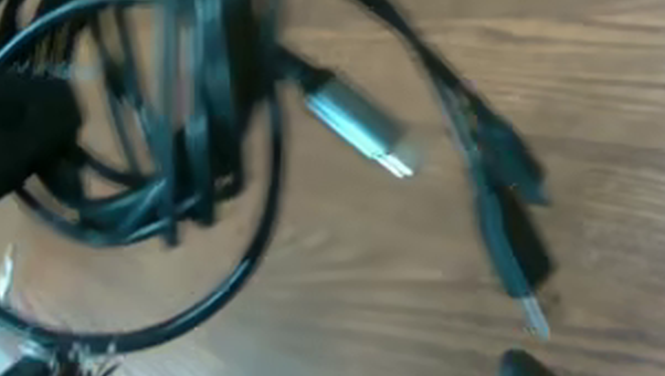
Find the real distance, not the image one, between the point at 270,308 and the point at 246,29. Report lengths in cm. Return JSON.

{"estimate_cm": 44.5}

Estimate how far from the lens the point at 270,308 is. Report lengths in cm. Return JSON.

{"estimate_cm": 56.7}

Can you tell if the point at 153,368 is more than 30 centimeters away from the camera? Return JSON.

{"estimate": true}

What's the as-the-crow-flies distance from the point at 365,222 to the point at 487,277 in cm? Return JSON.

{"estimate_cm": 10.7}

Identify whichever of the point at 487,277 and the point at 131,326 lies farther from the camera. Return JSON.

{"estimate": "point at 131,326"}

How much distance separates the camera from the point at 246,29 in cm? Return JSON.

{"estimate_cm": 14.1}

